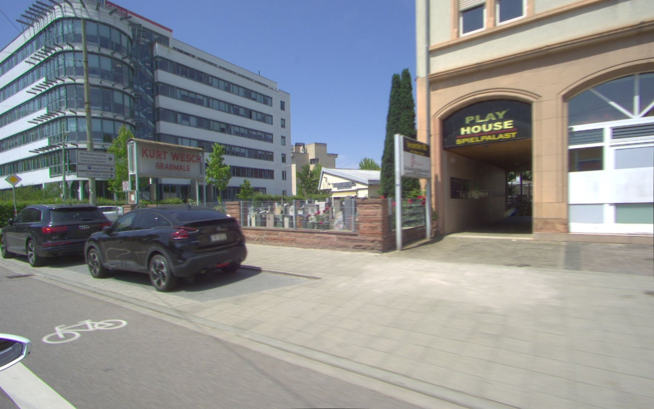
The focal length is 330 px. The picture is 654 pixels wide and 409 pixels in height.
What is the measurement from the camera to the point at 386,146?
11.2 meters

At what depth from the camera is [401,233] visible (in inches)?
340

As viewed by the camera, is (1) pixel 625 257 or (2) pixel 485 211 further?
(2) pixel 485 211

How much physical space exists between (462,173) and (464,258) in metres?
5.54

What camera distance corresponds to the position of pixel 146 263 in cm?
637

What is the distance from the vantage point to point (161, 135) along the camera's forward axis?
42.2m

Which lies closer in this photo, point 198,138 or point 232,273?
point 232,273

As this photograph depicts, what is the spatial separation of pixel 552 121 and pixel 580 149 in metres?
1.06

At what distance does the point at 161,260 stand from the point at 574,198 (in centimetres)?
994

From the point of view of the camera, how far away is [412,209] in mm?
10614

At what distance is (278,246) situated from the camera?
34.3ft

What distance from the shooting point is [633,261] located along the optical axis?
6318 mm

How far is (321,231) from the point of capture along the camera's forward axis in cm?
950

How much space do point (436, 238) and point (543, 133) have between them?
3955mm

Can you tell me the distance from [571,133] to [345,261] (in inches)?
268

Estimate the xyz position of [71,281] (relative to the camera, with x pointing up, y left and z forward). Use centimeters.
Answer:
(-152, 578, 754)

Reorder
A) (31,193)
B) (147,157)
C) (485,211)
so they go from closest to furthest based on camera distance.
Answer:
1. (485,211)
2. (147,157)
3. (31,193)

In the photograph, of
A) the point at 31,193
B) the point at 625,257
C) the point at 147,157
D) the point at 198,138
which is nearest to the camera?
the point at 625,257

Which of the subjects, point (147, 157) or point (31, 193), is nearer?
point (147, 157)

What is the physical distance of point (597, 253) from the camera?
7233 millimetres

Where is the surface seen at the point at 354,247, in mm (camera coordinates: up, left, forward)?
(-925, -715, 8851)

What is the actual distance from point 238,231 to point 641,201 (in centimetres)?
945

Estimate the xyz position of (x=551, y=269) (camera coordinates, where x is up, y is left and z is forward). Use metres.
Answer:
(-1.06, -4.21, 6.27)
